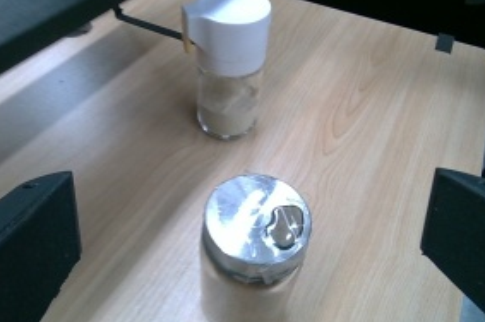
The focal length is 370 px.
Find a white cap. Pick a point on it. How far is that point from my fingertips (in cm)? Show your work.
Where the fingertips would meet: at (244, 182), depth: about 11.2 cm
White cap: at (227, 17), depth: about 36.7 cm
Ahead = object depth - fingertip depth = 36.7 - 11.2 = 25.5 cm
Right of the fingertips: about 0.7 cm
Down from the fingertips: about -14.8 cm
Total distance = sqrt(ahead^2 + right^2 + down^2) = sqrt(25.5^2 + 0.7^2 + (-14.8)^2) = 29.5 cm
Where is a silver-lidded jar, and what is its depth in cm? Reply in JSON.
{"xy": [257, 216], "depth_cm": 24.7}
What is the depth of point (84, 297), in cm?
33.7
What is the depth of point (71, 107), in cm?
51.8
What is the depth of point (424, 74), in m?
0.594
